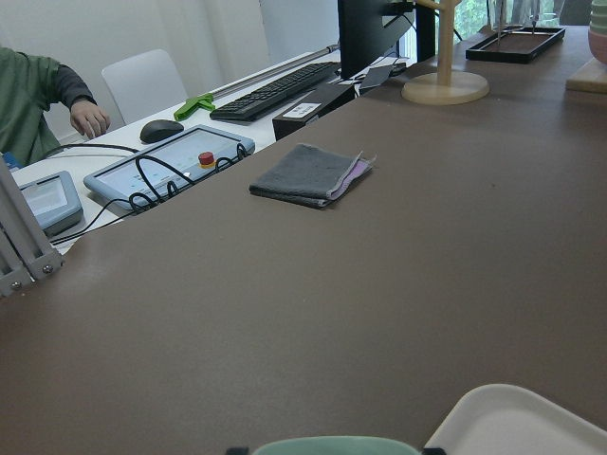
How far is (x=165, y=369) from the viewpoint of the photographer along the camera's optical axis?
0.352m

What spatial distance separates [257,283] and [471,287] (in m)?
0.194

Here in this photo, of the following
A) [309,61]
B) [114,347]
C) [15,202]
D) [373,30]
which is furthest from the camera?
[309,61]

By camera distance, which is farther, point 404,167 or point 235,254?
point 404,167

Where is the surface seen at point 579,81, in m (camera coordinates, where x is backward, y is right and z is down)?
(-0.701, 0.439, -0.237)

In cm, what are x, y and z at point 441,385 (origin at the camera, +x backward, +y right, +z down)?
(-30.6, 9.5, 10.8)

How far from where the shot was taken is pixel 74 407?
1.092ft

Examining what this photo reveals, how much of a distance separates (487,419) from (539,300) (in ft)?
0.413

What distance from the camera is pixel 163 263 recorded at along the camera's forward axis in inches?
18.51

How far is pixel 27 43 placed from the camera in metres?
2.114

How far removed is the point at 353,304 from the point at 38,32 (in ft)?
7.964

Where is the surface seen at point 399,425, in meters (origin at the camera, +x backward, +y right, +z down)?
(-0.286, 0.062, 0.126)

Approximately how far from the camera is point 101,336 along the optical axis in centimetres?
39.2

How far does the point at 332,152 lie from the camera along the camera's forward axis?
0.640 metres

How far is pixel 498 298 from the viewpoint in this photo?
1.196 feet

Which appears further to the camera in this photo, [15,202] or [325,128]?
[325,128]

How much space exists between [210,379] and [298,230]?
0.200m

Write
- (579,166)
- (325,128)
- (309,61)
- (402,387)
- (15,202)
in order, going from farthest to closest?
(309,61) > (325,128) > (579,166) > (15,202) > (402,387)

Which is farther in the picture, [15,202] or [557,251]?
[15,202]

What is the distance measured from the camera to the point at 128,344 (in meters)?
0.379

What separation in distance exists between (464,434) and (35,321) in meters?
0.388

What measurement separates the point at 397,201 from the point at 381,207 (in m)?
0.021

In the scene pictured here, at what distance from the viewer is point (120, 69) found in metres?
1.808
